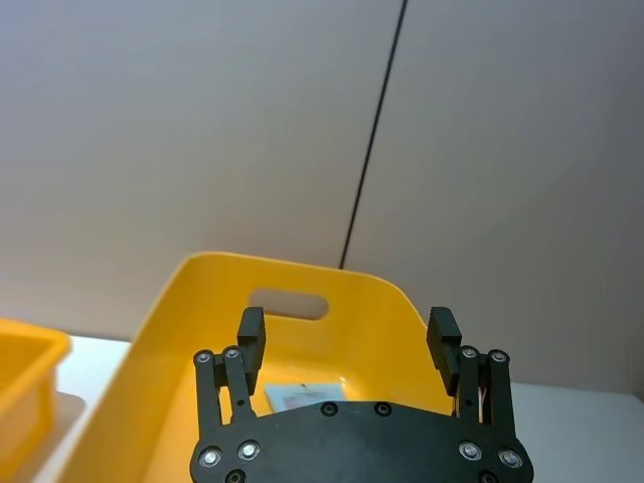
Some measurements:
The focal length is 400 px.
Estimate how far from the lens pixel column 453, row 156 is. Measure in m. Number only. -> 0.372
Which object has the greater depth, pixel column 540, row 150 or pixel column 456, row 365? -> pixel column 540, row 150
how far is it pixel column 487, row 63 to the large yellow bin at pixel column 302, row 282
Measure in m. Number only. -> 0.259
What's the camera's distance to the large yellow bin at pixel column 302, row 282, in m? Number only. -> 0.383
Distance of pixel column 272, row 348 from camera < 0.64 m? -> Yep
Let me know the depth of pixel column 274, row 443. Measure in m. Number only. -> 0.111
